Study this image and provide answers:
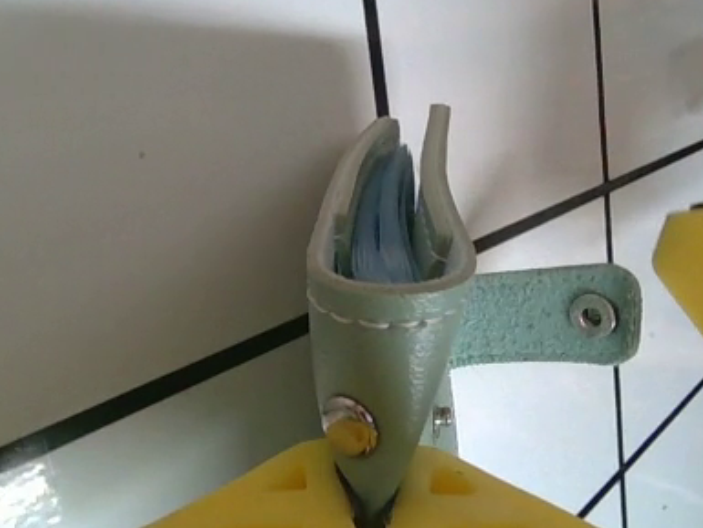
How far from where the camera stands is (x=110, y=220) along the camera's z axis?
11.0 centimetres

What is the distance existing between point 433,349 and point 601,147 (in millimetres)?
168

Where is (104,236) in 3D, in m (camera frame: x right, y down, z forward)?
(-0.037, -0.004, 0.110)

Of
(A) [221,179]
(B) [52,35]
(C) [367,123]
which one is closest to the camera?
(B) [52,35]

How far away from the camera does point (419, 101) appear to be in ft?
0.519

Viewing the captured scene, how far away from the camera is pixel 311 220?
0.456 feet

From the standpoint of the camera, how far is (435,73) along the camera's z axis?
0.528 feet

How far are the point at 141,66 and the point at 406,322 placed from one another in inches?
2.55

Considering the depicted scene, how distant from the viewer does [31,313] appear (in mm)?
103

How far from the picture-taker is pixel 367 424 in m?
0.077

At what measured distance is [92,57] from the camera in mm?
105

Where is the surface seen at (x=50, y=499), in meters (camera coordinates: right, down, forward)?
(-0.044, 0.034, 0.108)

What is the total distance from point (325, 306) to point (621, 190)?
0.185m

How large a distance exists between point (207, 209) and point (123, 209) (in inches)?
0.60

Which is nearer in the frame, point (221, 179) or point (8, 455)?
point (8, 455)

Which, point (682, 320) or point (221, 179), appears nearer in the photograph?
point (221, 179)

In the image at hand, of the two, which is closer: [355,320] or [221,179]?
[355,320]

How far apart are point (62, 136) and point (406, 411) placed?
2.51 inches

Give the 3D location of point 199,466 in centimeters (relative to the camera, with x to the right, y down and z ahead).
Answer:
(-2.6, 3.5, 12.6)

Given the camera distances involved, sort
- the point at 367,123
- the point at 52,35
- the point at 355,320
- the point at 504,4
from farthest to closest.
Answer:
1. the point at 504,4
2. the point at 367,123
3. the point at 52,35
4. the point at 355,320

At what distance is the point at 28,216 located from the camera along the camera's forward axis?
3.98 inches

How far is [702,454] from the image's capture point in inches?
12.31

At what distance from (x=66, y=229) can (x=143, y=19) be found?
0.034 meters
